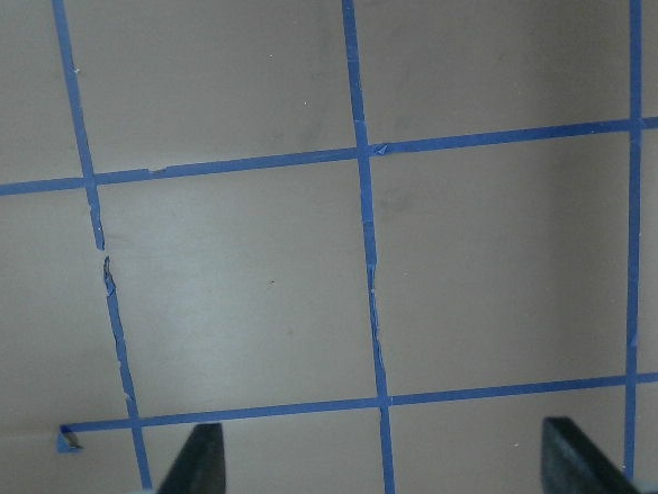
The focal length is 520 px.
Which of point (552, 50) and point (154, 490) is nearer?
point (552, 50)

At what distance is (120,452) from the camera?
0.528m

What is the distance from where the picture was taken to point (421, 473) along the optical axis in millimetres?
523

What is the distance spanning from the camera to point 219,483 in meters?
0.141

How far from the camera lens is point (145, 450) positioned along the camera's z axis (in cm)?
52.7

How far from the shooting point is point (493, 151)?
0.454 m

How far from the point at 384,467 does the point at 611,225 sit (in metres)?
0.317

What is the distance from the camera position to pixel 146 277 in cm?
48.8

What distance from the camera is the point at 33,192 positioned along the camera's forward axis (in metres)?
0.474

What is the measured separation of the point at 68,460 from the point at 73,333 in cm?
13.8

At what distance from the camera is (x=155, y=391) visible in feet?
1.680

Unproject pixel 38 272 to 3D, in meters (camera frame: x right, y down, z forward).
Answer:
(-0.268, 0.024, 0.490)

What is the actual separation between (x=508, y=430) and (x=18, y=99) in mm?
544

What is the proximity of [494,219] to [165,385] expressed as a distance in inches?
13.67

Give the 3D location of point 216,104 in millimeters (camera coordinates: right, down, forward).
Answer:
(-97, -123, 453)

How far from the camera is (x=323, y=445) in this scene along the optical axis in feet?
1.705

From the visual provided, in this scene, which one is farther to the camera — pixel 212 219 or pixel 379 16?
pixel 212 219

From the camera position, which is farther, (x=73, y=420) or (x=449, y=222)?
(x=73, y=420)

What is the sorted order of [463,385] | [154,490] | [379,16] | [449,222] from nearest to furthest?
[379,16], [449,222], [463,385], [154,490]

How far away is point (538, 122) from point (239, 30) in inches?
10.50

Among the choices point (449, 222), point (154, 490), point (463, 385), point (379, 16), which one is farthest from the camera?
point (154, 490)

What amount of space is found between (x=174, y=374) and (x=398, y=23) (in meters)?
0.379

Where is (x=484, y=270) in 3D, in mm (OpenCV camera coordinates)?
(142, 22, 477)
